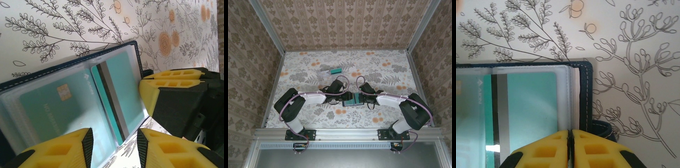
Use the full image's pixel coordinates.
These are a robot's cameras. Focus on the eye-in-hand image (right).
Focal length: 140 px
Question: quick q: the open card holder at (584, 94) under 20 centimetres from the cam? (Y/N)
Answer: Y

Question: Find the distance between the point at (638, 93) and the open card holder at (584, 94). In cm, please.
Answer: 3.6 centimetres

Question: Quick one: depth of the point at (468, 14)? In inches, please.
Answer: 4.7 inches

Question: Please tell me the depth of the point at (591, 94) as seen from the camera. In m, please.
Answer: 0.094 metres

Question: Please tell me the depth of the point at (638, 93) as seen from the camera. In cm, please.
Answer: 9.0 centimetres

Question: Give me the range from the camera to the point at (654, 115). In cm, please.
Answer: 8.8 centimetres

